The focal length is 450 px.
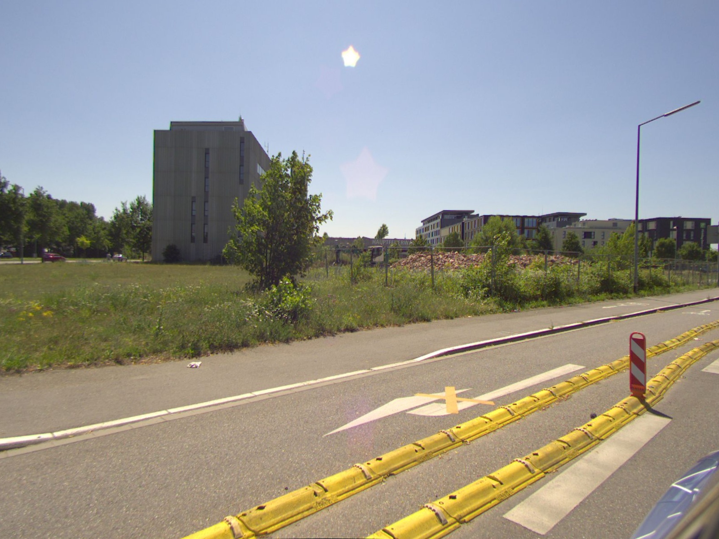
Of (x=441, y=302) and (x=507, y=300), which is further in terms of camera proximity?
(x=507, y=300)

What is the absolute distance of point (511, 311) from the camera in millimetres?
13812

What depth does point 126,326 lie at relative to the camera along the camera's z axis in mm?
7891

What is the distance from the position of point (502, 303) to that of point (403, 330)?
5.70 meters

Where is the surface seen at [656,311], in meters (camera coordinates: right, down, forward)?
(10.43, 1.41, 16.56)

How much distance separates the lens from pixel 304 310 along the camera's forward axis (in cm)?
921

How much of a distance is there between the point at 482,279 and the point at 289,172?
770 centimetres

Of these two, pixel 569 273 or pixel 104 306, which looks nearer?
pixel 104 306

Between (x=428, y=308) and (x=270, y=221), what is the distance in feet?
27.6

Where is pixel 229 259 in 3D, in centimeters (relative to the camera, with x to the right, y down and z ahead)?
(-470, -36, 1581)

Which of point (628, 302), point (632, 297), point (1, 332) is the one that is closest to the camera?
point (1, 332)

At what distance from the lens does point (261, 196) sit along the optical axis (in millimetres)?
15931

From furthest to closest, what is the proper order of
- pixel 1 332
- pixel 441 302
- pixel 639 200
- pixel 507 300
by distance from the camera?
pixel 639 200 → pixel 507 300 → pixel 441 302 → pixel 1 332

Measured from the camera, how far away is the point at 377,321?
10.1 m

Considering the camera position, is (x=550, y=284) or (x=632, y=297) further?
(x=632, y=297)

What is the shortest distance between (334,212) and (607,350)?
34.2 ft

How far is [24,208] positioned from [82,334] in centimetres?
5772

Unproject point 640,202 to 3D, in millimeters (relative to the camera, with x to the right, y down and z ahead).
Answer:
(13807, -3217, 23072)

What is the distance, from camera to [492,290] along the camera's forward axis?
14.8 m

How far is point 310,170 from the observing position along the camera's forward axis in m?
16.3

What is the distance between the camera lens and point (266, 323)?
27.7 feet

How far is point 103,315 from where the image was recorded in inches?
367

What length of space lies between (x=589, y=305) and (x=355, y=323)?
10.8m
